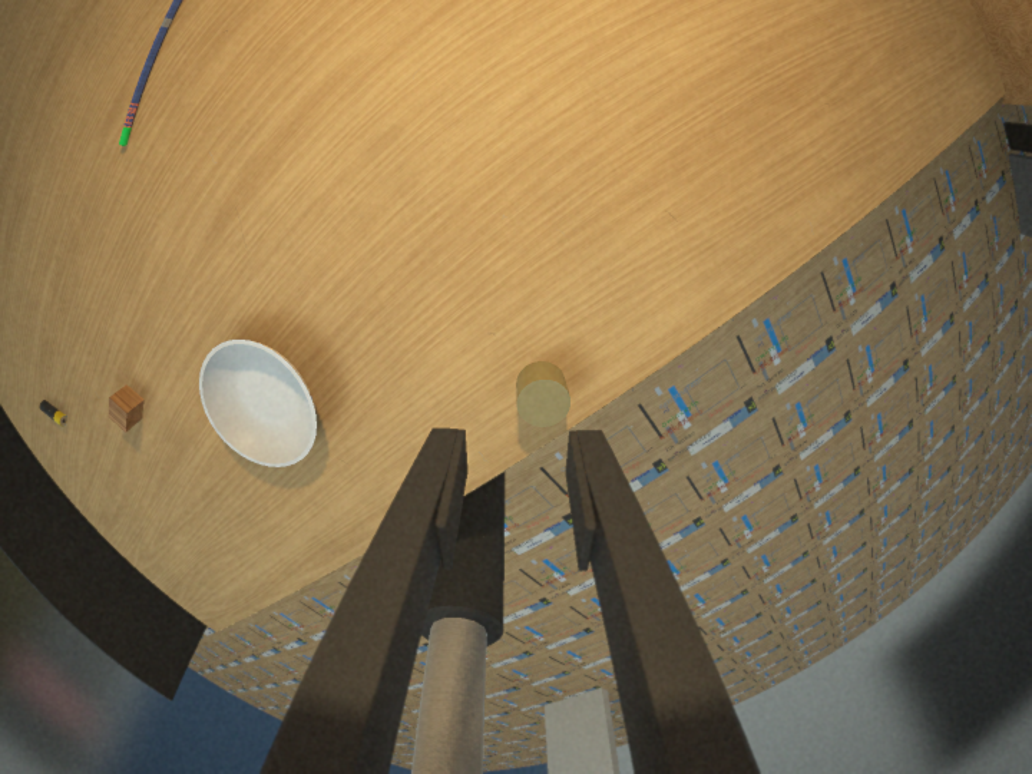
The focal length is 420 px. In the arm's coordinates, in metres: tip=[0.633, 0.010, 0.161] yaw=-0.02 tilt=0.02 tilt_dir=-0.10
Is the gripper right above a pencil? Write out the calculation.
Pencil: at (131, 119)
Spot straight below the gripper: (513, 309)
Gap right in the picture ≈ -0.277 m
Gap up in the picture ≈ 0.164 m
Picture right, in the arm's axes = (cos(yaw), sin(yaw)) = (cos(-0.02), sin(-0.02)) = (1.000, -0.020)
Picture up, in the arm's axes = (-sin(yaw), cos(yaw)) = (0.020, 1.000)
Move = gap right · picture right + gap up · picture up = -0.277 · (1.000, -0.020) + 0.164 · (0.020, 1.000) = (-0.274, 0.170) m
New position = tip + move = (0.633, 0.010) + (-0.274, 0.170) = (0.359, 0.180) m
Length of the move = √((-0.274)² + 0.170²) = 0.322 m
Lined up (within 0.02 m)? 0.322 ≥ 0.02, so no
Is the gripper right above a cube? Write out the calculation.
Cube: at (125, 407)
Spot straight below the gripper: (513, 309)
Gap right in the picture ≈ -0.334 m
Gap up in the picture ≈ -0.063 m
Picture right, in the arm's axes = (cos(yaw), sin(yaw)) = (cos(-0.02), sin(-0.02)) = (1.000, -0.020)
Picture up, in the arm's axes = (-sin(yaw), cos(yaw)) = (0.020, 1.000)
Move = gap right · picture right + gap up · picture up = -0.334 · (1.000, -0.020) + (-0.063) · (0.020, 1.000) = (-0.335, -0.056) m
New position = tip + move = (0.633, 0.010) + (-0.335, -0.056) = (0.298, -0.046) m
Length of the move = √((-0.335)² + (-0.056)²) = 0.340 m
Lined up (within 0.02 m)? 0.340 ≥ 0.02, so no
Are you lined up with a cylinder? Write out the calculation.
Cylinder: at (542, 394)
Spot straight below the gripper: (513, 309)
Gap right in the picture ≈ 0.017 m
Gap up in the picture ≈ -0.043 m
Picture right, in the arm's axes = (cos(yaw), sin(yaw)) = (cos(-0.02), sin(-0.02)) = (1.000, -0.020)
Picture up, in the arm's axes = (-sin(yaw), cos(yaw)) = (0.020, 1.000)
Move = gap right · picture right + gap up · picture up = 0.017 · (1.000, -0.020) + (-0.043) · (0.020, 1.000) = (0.016, -0.043) m
New position = tip + move = (0.633, 0.010) + (0.016, -0.043) = (0.649, -0.033) m
Length of the move = √(0.016² + (-0.043)²) = 0.046 m
Lined up (within 0.02 m)? 0.046 ≥ 0.02, so no
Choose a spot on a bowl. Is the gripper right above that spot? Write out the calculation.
Bowl: at (258, 403)
Spot straight below the gripper: (513, 309)
Gap right in the picture ≈ -0.186 m
Gap up in the picture ≈ -0.064 m
Picture right, in the arm's axes = (cos(yaw), sin(yaw)) = (cos(-0.02), sin(-0.02)) = (1.000, -0.020)
Picture up, in the arm's axes = (-sin(yaw), cos(yaw)) = (0.020, 1.000)
Move = gap right · picture right + gap up · picture up = -0.186 · (1.000, -0.020) + (-0.064) · (0.020, 1.000) = (-0.187, -0.060) m
New position = tip + move = (0.633, 0.010) + (-0.187, -0.060) = (0.446, -0.050) m
Length of the move = √((-0.187)² + (-0.060)²) = 0.196 m
Lined up (within 0.02 m)? 0.196 ≥ 0.02, so no
